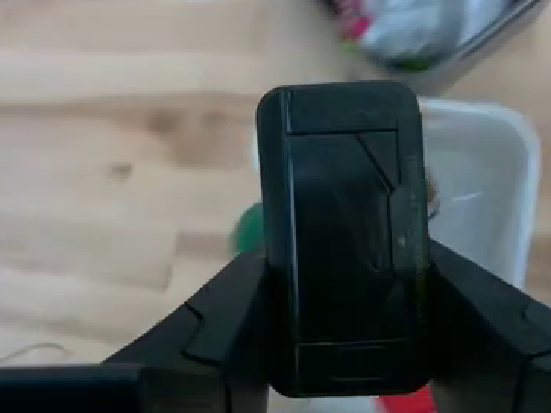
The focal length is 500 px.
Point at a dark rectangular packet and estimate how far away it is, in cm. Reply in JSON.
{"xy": [340, 217], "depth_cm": 8.9}
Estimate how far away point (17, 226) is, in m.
0.392
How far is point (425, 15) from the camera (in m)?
0.246
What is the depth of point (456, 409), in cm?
8.5
